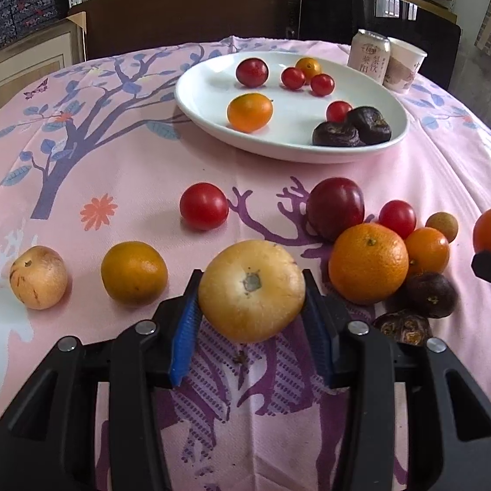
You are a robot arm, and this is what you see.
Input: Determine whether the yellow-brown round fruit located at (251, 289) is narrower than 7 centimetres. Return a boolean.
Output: true
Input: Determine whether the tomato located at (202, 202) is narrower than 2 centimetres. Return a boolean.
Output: false
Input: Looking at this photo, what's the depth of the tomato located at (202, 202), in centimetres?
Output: 15.9 centimetres
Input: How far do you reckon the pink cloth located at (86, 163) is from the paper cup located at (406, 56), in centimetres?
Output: 45.6 centimetres
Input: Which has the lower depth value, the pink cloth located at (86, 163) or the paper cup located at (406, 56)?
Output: the pink cloth
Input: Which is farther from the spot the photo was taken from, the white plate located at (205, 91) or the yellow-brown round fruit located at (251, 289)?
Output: the white plate
